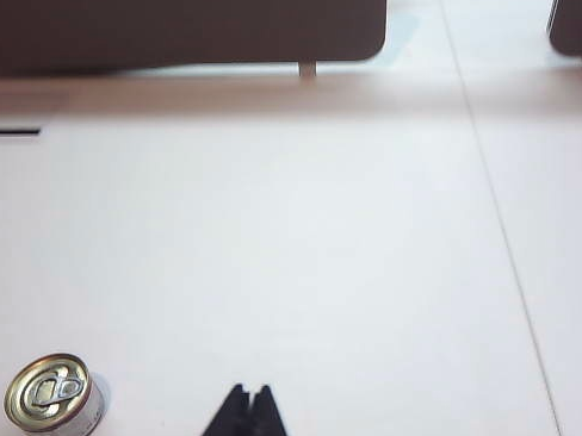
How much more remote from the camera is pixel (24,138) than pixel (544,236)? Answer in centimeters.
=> 17.5
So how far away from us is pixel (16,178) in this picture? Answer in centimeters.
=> 61.5
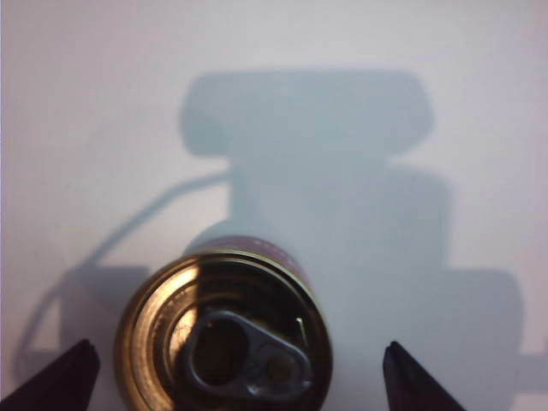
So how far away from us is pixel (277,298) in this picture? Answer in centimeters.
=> 10.3
